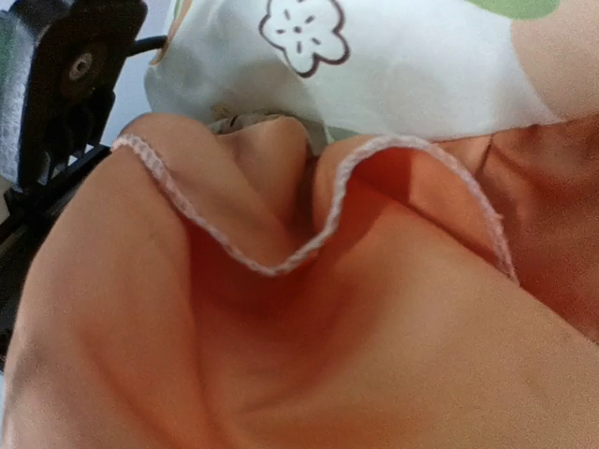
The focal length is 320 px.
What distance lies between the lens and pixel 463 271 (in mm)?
70

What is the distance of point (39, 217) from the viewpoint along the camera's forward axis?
90mm

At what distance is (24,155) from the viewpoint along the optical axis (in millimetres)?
54

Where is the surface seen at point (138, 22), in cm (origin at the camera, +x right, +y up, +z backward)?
(-3.7, 4.9, -6.1)

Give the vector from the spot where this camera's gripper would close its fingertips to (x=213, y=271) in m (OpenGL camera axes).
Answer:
(-0.021, 0.039, 0.008)

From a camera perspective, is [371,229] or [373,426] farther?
[371,229]

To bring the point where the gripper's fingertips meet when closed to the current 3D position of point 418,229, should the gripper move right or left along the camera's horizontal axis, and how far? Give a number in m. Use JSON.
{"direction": "right", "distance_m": 0.034}

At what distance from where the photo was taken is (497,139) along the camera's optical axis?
0.080 meters

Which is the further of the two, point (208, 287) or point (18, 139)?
point (208, 287)

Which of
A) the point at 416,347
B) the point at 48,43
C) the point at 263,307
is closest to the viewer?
the point at 48,43

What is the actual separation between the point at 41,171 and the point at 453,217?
0.110 m

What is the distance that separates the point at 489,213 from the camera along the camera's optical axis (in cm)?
7.5

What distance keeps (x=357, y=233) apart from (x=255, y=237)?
28 millimetres

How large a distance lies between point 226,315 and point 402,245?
1.96 inches

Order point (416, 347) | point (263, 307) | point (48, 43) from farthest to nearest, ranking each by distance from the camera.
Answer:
point (263, 307)
point (416, 347)
point (48, 43)

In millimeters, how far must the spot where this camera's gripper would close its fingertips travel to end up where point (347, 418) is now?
37

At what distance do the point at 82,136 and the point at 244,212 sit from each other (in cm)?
5.1

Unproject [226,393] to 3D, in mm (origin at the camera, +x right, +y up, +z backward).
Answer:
(-16, -40, -68)

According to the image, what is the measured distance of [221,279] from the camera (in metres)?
0.086

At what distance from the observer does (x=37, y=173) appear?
0.206 feet

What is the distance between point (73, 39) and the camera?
0.147ft

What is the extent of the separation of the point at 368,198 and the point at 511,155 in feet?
0.152

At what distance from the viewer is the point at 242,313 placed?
84mm

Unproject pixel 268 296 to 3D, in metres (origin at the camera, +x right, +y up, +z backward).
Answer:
(-0.007, -0.019, -0.086)

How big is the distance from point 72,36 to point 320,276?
8.1 cm
